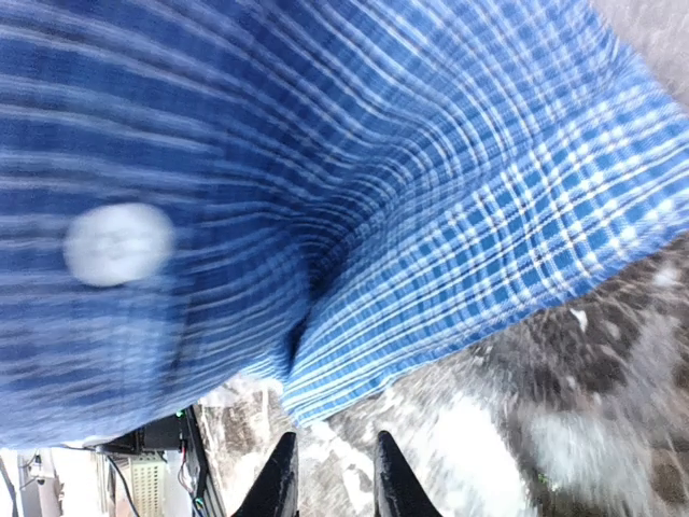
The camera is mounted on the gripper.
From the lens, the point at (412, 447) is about 122mm away.
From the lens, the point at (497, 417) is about 96mm away.
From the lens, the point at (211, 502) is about 338mm away.
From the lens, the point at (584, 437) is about 72mm away.
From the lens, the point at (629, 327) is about 68mm away.
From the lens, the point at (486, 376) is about 103mm away.
